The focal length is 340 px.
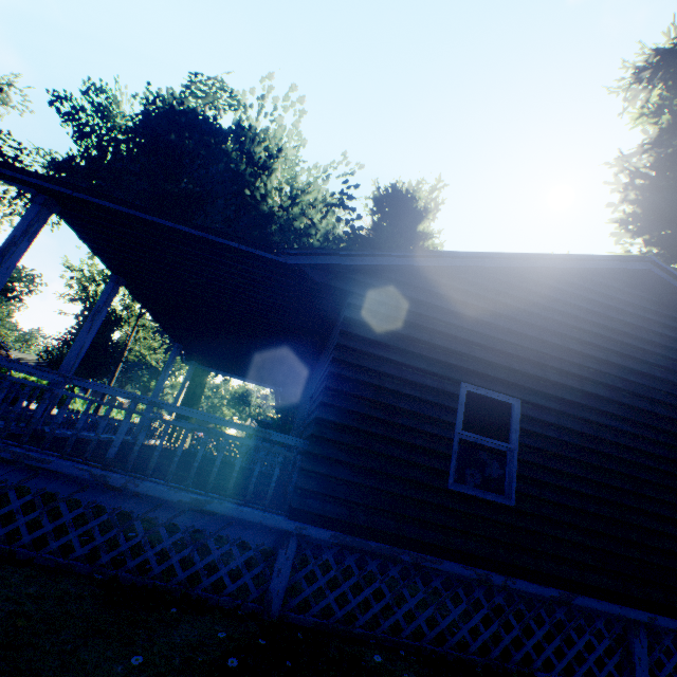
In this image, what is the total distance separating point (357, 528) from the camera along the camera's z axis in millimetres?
4469

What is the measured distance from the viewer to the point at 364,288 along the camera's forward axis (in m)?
5.62

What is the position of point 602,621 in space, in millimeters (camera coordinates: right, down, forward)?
(3664, 3928, 4699)

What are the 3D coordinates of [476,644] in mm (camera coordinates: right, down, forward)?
(1775, 3937, 4352)

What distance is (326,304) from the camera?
20.3 ft

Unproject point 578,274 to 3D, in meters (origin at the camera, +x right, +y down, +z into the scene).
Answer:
(4.57, -1.22, 6.45)

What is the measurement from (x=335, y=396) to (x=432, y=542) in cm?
234

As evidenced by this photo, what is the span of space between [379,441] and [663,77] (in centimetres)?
2151

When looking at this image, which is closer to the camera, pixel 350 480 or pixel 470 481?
pixel 350 480

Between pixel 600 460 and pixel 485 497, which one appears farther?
pixel 600 460

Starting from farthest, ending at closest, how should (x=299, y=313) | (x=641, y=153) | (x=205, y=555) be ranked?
1. (x=641, y=153)
2. (x=299, y=313)
3. (x=205, y=555)

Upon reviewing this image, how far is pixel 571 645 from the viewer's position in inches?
231

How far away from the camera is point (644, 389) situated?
234 inches

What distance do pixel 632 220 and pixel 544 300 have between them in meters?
9.82

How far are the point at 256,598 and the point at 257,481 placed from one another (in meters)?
5.01

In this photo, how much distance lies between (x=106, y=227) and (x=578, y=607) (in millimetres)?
9126

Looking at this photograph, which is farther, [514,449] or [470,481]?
[470,481]

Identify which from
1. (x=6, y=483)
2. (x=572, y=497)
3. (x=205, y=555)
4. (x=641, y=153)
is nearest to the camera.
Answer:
(x=6, y=483)

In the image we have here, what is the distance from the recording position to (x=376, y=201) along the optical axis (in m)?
22.0

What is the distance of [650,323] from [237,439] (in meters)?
7.72

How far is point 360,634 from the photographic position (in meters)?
4.16

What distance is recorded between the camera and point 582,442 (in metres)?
5.41

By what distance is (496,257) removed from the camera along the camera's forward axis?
5566 millimetres
